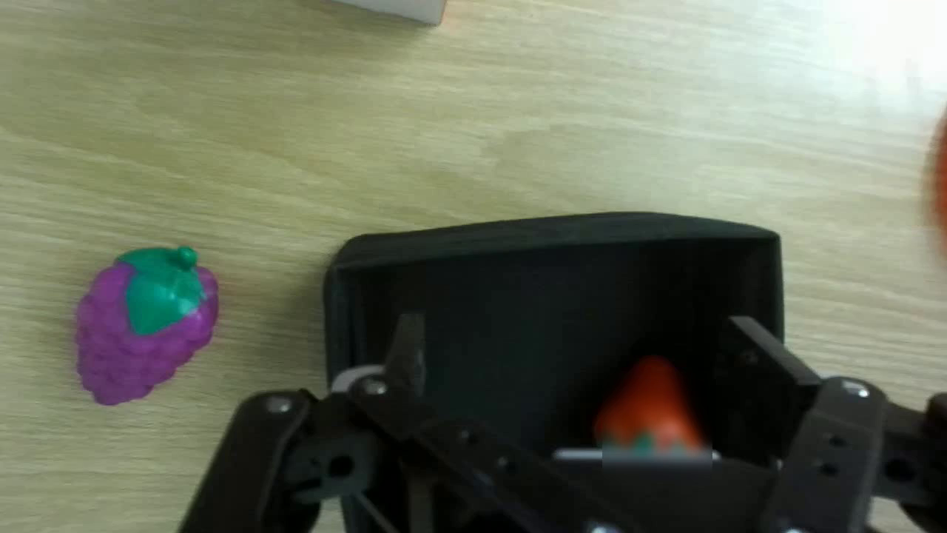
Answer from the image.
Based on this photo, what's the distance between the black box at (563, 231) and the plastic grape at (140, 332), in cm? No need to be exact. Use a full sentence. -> The straight-line distance between the black box at (563, 231) and the plastic grape at (140, 332) is 17 cm.
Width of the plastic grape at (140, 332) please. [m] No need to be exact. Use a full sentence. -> For the plastic grape at (140, 332), the width is 0.06 m.
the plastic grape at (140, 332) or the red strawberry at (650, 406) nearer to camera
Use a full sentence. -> The plastic grape at (140, 332) and the red strawberry at (650, 406) differ in depth, and the closer of them is the plastic grape.
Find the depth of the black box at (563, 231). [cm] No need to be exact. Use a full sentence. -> Looking through the camera, the black box at (563, 231) is about 21 cm away.
